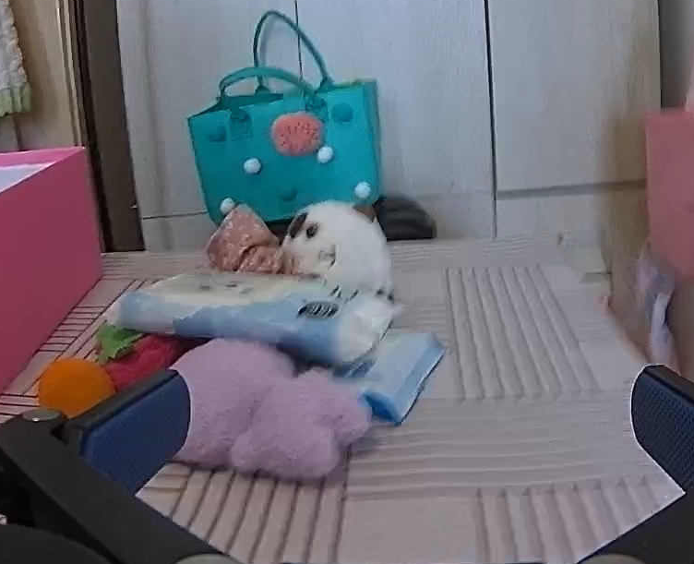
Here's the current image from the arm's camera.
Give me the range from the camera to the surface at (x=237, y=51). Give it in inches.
approximately 48.3 in
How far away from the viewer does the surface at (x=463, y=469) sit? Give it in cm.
approximately 29.3 cm
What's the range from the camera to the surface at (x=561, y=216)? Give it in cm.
approximately 132.0 cm
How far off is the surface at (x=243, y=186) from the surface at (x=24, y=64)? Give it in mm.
approximately 659 mm
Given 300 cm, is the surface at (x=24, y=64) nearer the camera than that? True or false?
true
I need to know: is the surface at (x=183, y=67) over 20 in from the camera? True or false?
true
